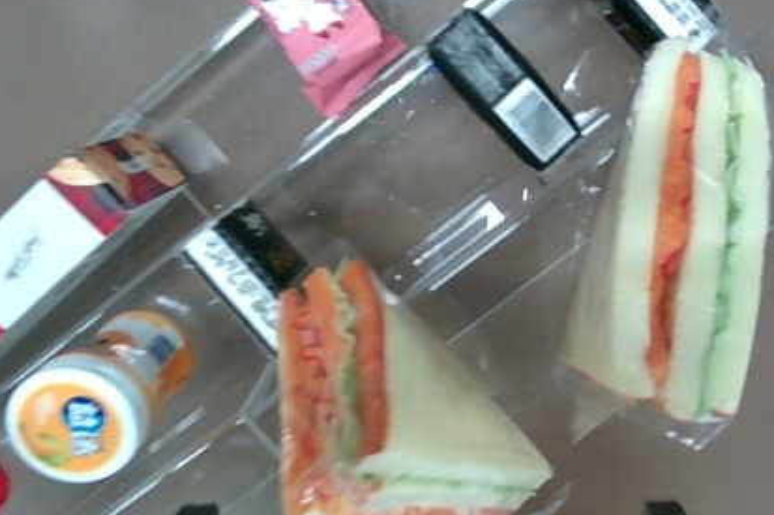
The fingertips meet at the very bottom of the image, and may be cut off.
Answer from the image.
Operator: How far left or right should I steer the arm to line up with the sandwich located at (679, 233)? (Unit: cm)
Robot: 7.6 cm to the right
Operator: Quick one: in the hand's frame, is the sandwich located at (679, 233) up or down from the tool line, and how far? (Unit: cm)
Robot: 5.1 cm up
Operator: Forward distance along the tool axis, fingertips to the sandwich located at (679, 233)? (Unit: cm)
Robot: Around 10.1 cm
